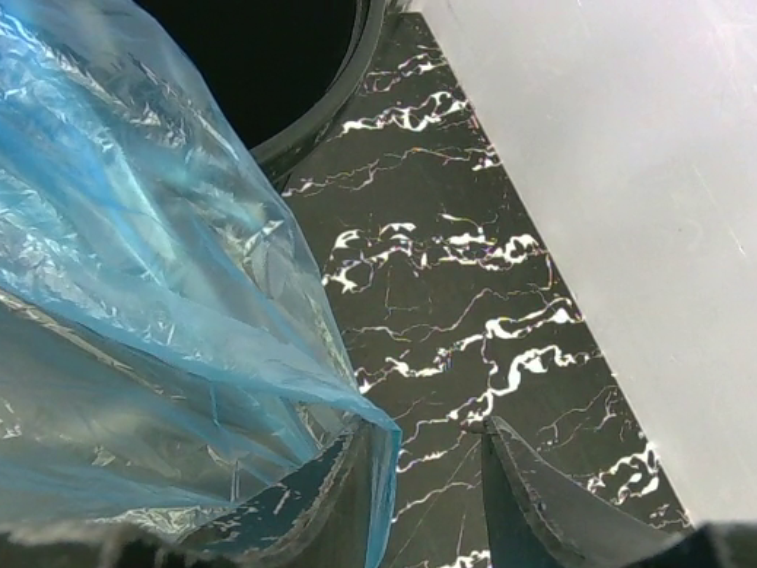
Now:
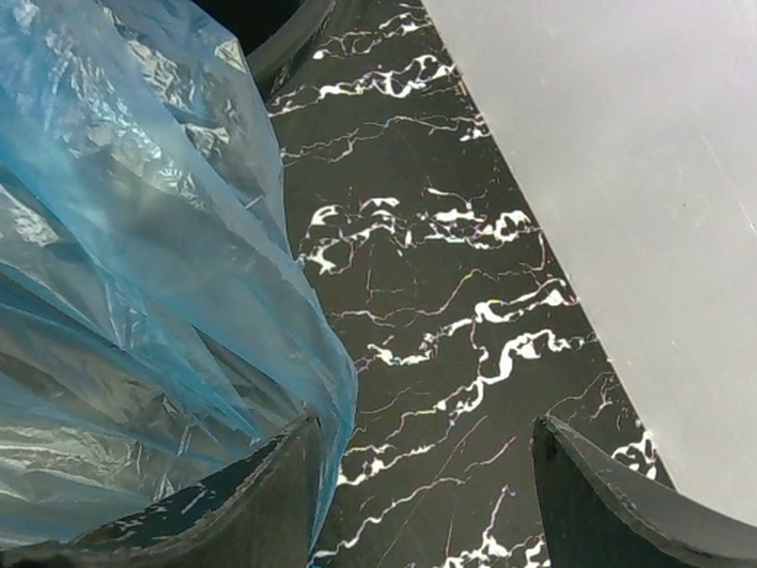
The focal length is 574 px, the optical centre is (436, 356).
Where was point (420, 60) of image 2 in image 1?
[436, 96]
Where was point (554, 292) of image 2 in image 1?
[561, 311]
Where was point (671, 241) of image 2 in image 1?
[668, 263]
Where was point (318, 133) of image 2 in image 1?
[342, 164]
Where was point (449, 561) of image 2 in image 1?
[460, 560]
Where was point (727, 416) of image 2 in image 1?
[723, 427]
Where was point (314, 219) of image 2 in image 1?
[337, 243]
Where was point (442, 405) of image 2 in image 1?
[454, 414]
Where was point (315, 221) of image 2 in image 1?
[339, 244]
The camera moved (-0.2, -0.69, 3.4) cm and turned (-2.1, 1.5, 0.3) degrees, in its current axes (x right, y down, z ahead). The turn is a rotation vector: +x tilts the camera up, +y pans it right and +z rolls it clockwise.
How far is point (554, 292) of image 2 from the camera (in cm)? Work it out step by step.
In image 1: (561, 311)
Lens distortion: small
Without the rotation = (561, 311) rotated by (2.1, -1.5, -0.3) degrees = (545, 289)
Disparity in x = 545 - 554 = -9 px, too small to triangulate
Depth: about 51.4 cm
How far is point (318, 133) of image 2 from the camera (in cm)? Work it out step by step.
In image 1: (342, 164)
Lens distortion: small
Without the rotation = (342, 164) rotated by (2.1, -1.5, -0.3) degrees = (324, 140)
Disparity in y = 140 - 133 = 7 px, too small to triangulate
Depth: about 45.2 cm
